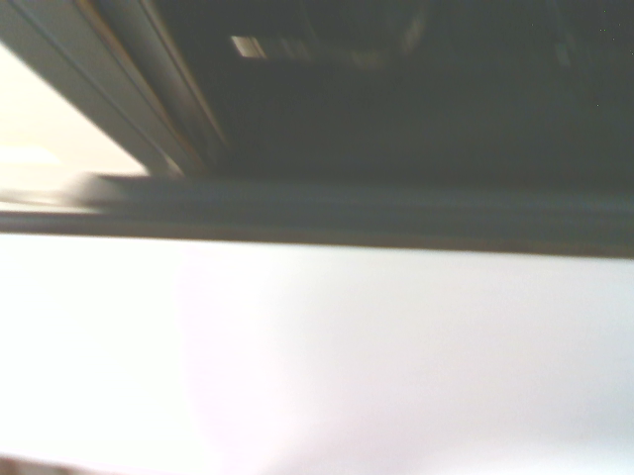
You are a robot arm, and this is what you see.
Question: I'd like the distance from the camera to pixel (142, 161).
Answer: 16.5 in

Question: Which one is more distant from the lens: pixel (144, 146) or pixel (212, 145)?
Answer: Pixel (212, 145)

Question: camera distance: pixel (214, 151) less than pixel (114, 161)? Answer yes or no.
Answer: No

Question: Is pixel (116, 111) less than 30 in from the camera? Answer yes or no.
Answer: Yes

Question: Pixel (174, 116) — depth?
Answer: 16.8 in

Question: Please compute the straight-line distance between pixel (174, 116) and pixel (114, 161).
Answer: 2.1 in

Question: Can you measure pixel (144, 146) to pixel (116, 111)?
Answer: 1.8 in

